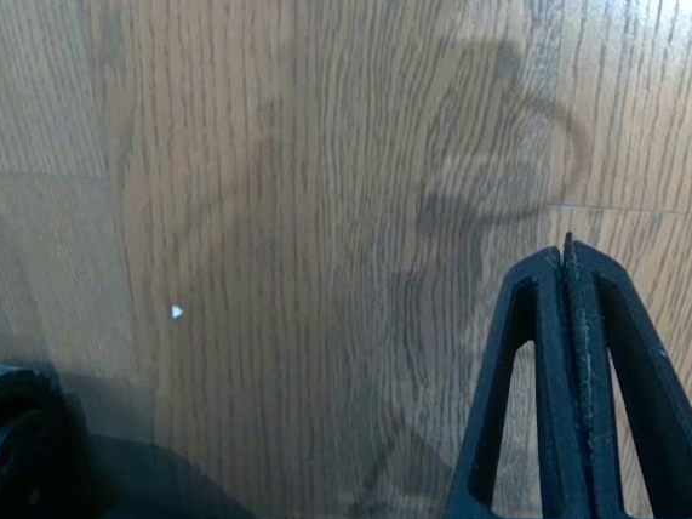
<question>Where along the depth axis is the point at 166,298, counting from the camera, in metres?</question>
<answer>0.509 m.</answer>
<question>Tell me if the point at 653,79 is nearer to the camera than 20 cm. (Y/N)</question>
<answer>N.</answer>
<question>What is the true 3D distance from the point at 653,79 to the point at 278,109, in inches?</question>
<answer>8.1 in.</answer>
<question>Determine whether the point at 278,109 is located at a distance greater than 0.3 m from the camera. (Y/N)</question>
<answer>Y.</answer>
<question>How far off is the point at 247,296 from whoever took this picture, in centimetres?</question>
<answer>49.5 cm.</answer>
